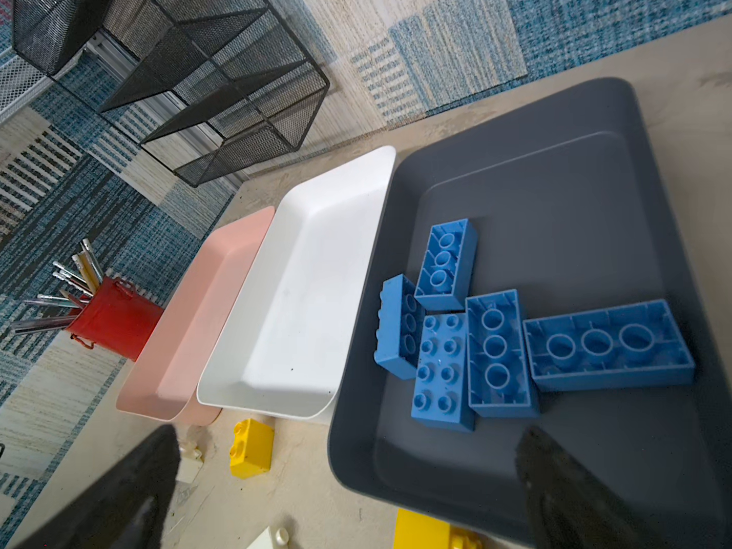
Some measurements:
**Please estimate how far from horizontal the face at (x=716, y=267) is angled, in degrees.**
0

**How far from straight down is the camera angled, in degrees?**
50

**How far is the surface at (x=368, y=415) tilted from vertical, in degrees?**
11

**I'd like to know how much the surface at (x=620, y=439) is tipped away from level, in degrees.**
2

